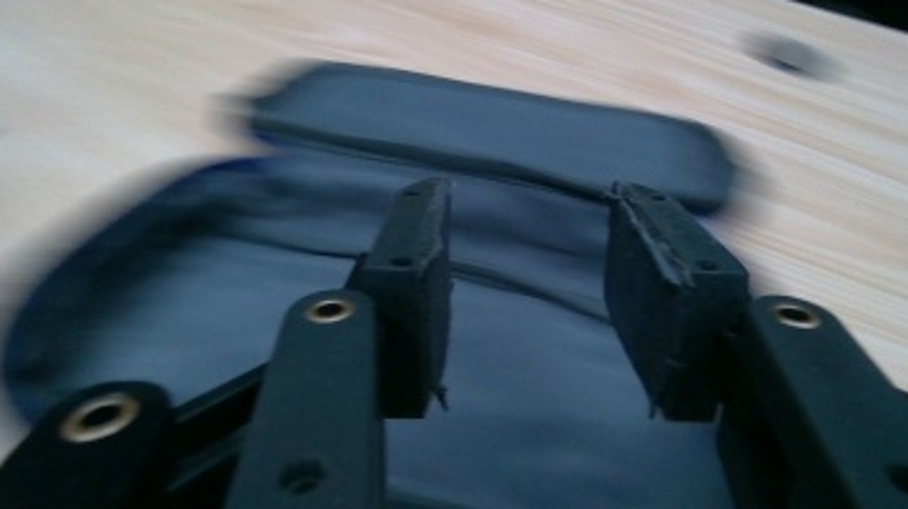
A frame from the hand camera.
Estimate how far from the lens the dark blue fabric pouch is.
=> 19.8 centimeters.
